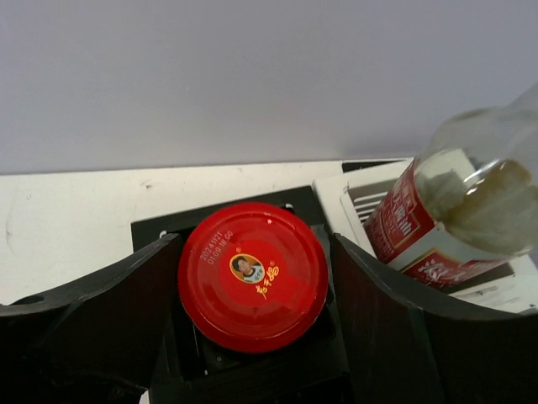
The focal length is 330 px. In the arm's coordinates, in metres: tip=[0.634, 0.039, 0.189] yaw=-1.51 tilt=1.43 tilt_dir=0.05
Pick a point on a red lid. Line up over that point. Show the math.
Red lid: pixel (253, 279)
Where the gripper would land: (255, 243)
Offset right in the image ≈ 0.000 m
Offset up in the image ≈ -0.019 m
Image right, in the arm's axes = (cos(yaw), sin(yaw)) = (cos(-1.51), sin(-1.51)) = (0.061, -0.998)
Image up, in the arm's axes = (-sin(yaw), cos(yaw)) = (0.998, 0.061)
Move = offset right × image right + offset up × image up = 0.000 × (0.061, -0.998) + (-0.019) × (0.998, 0.061) = (-0.019, -0.001) m
Goal = tip + move = (0.634, 0.039) + (-0.019, -0.001) = (0.615, 0.038) m
Distance to move = √((-0.019)² + (-0.001)²) = 0.019 m
Lined up before moving (within 0.02 m)? 0.019 < 0.02, so yes
